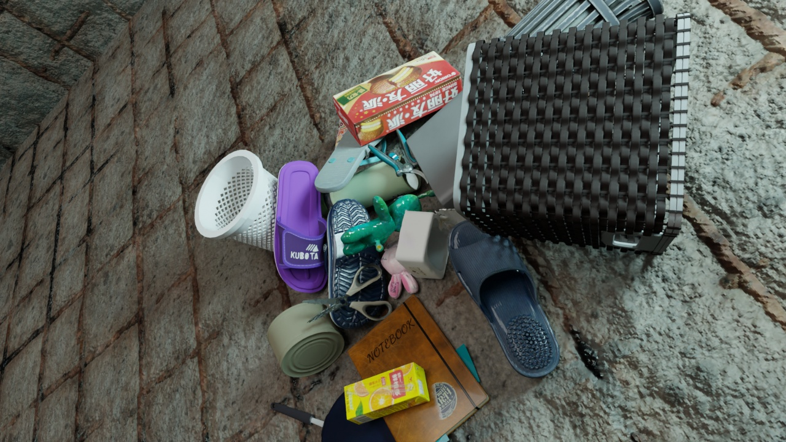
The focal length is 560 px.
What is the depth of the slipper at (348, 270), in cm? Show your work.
Edges: (355, 199), (359, 328)
Actual span across the view ≈ 24.6 cm
Span in pixels = √((359 − 355)² + (328 − 199)²) = 129 px
Depth = focal length × actual span ÷ span in pixels = 560 × 24.6 ÷ 129 = 106.8 cm
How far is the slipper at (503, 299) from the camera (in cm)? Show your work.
Edges: (462, 221), (552, 370)
Actual span across the view ≈ 25.7 cm
Span in pixels = √((552 − 462)² + (370 − 221)²) = 174 px
Depth = focal length × actual span ÷ span in pixels = 560 × 25.7 ÷ 174 = 82.7 cm
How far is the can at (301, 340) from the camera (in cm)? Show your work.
Edges: (286, 309), (322, 371)
Actual span across the view ≈ 13.2 cm
Span in pixels = √((322 − 286)² + (371 − 309)²) = 72 px
Depth = focal length × actual span ÷ span in pixels = 560 × 13.2 ÷ 72 = 102.7 cm
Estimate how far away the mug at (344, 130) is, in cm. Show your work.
Edges: (339, 121), (379, 142)
Actual span across the view ≈ 9.8 cm
Span in pixels = √((379 − 339)² + (142 − 121)²) = 45 px
Depth = focal length × actual span ÷ span in pixels = 560 × 9.8 ÷ 45 = 122.0 cm
